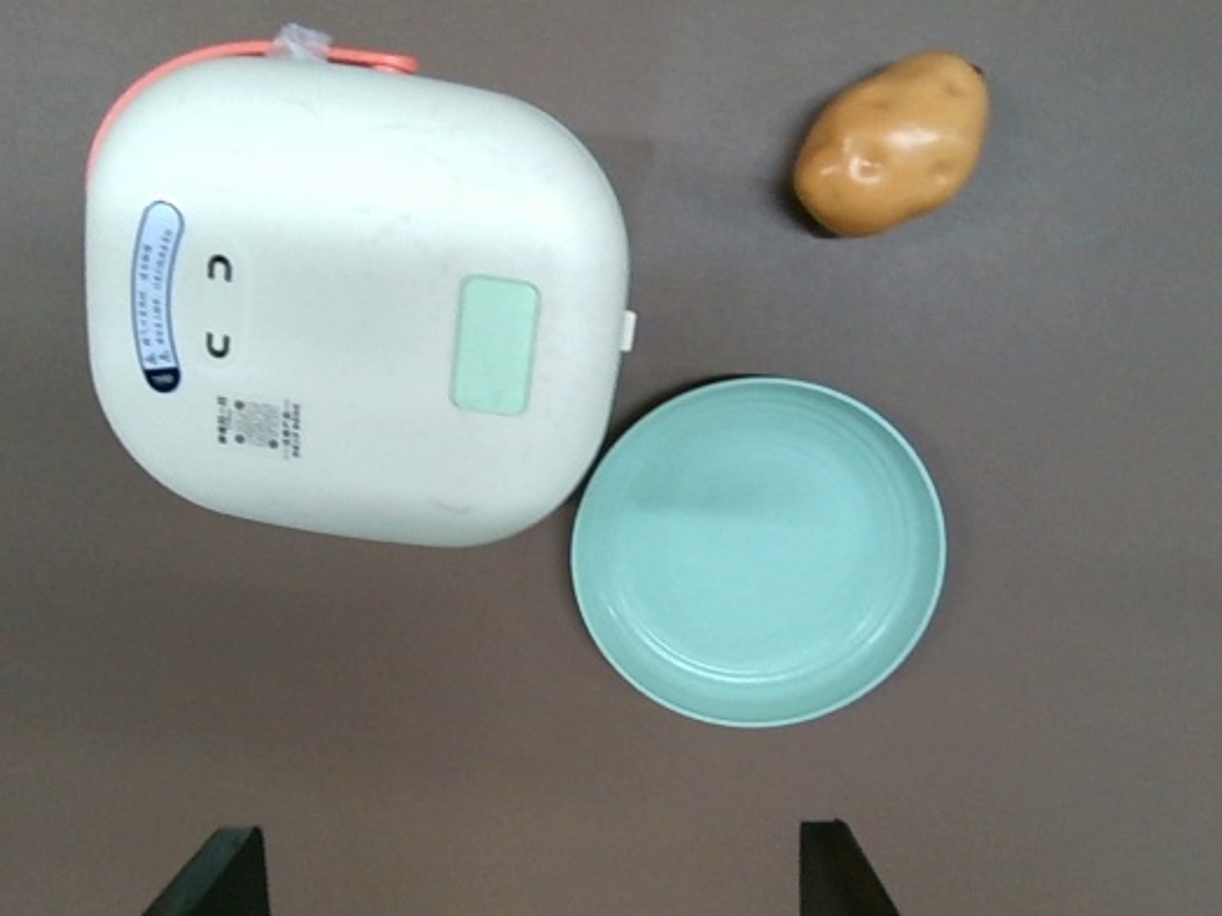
Question: Guess how far the rice cooker is from the lens.
Options: 74 centimetres | 29 centimetres | 47 centimetres | 19 centimetres
Answer: 29 centimetres

Question: What is the real-world size of the button at its longest?
Options: 7 centimetres | 4 centimetres
Answer: 4 centimetres

Question: Compare the plate with the button: which one is closer to the camera?
Options: the plate | the button
Answer: the button

